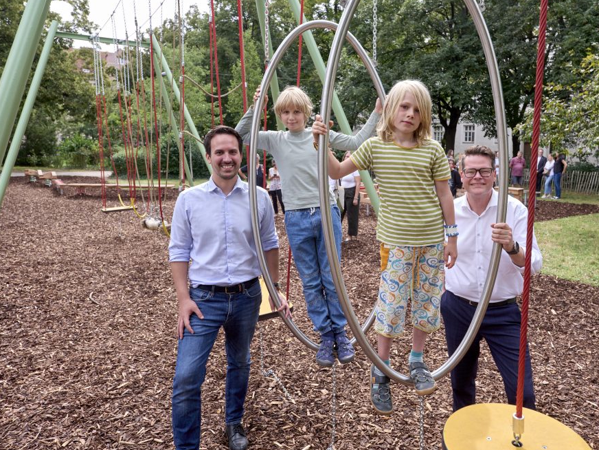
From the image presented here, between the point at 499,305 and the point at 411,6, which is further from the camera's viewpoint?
the point at 411,6

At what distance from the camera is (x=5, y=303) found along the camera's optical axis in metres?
6.22

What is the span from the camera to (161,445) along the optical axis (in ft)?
11.1

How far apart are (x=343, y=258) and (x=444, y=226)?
21.3 feet

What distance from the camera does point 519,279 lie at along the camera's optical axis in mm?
2953

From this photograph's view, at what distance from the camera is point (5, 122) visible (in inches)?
154

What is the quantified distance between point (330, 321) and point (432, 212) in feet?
3.76

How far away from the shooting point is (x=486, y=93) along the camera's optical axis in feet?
83.9

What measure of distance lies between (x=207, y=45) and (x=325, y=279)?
39.0 meters

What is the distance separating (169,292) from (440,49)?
879 inches

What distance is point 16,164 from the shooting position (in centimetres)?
3520

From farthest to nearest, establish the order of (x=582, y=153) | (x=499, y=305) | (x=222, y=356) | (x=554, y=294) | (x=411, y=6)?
(x=411, y=6) > (x=582, y=153) > (x=554, y=294) > (x=222, y=356) > (x=499, y=305)

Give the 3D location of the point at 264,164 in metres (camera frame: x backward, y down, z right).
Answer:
(-5.26, -0.64, -0.37)

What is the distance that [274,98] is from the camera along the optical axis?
564cm

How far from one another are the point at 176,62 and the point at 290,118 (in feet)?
80.3

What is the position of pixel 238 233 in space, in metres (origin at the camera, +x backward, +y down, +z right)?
(-2.87, 0.05, -0.36)

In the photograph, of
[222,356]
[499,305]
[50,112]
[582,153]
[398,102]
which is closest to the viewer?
[398,102]

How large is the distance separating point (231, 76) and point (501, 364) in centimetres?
3667

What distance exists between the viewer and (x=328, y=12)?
33.5 metres

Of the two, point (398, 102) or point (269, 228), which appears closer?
point (398, 102)

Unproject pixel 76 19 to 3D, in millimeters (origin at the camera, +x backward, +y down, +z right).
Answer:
(-29856, -12349, -13425)

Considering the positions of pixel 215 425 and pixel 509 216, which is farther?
pixel 215 425

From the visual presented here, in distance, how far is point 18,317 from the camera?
5.81 meters
